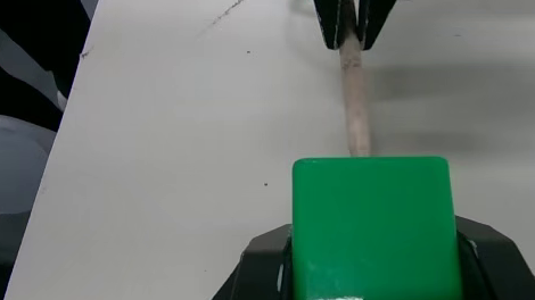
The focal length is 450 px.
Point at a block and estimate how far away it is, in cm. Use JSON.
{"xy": [373, 224], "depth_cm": 7.7}
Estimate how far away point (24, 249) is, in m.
0.107
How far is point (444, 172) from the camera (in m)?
0.081
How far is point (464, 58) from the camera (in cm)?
13.0
